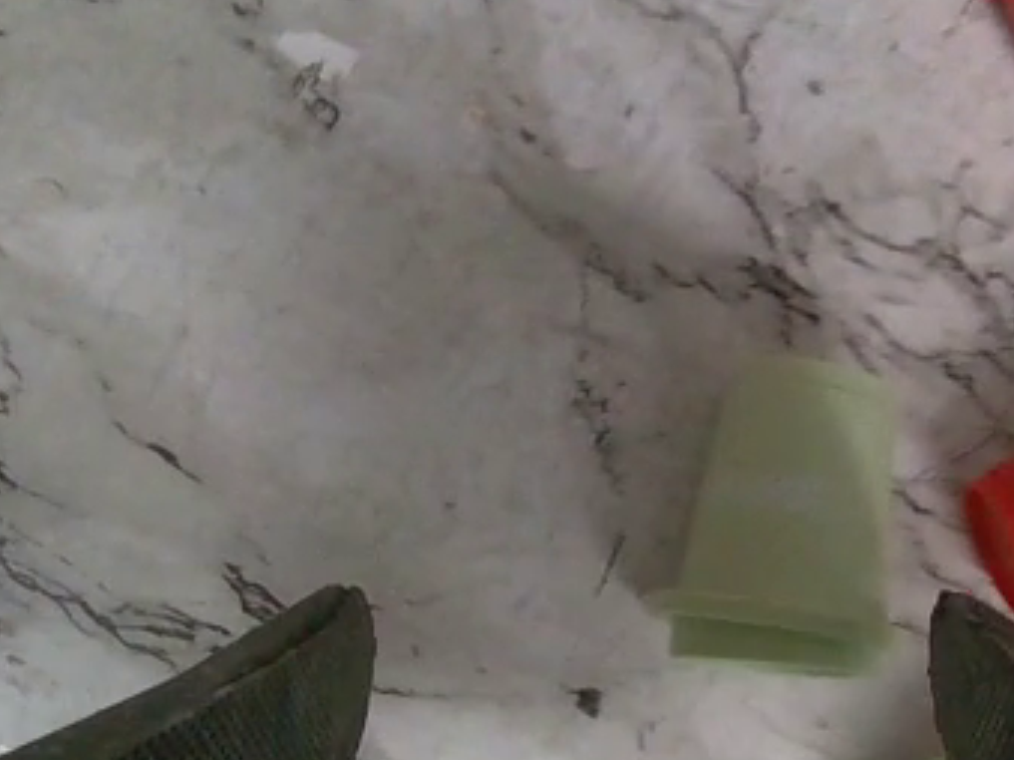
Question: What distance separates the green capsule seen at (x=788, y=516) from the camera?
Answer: About 0.161 m

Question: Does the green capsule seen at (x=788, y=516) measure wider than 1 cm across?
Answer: Yes

